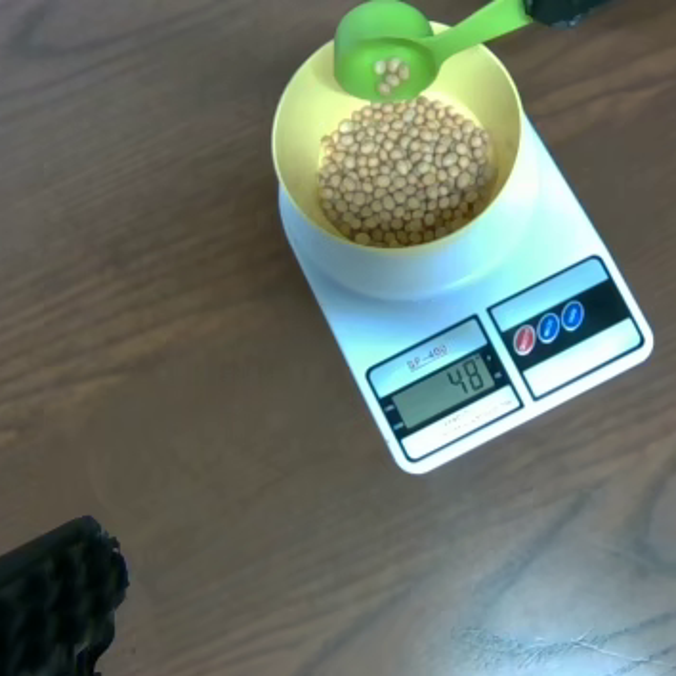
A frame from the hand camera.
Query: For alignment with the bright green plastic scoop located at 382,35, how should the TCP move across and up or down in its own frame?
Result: 1 centimetre left, 7 centimetres up
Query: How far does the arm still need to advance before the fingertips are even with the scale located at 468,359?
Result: 22 centimetres
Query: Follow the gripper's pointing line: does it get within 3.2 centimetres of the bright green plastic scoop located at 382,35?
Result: No
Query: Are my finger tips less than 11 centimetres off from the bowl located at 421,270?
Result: No
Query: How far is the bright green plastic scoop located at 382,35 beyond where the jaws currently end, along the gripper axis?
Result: 20 centimetres
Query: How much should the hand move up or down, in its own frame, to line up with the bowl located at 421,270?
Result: 3 centimetres down
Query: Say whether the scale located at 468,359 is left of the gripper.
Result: No
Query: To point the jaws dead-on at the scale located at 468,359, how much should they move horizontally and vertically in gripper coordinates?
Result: 3 centimetres right and 8 centimetres down
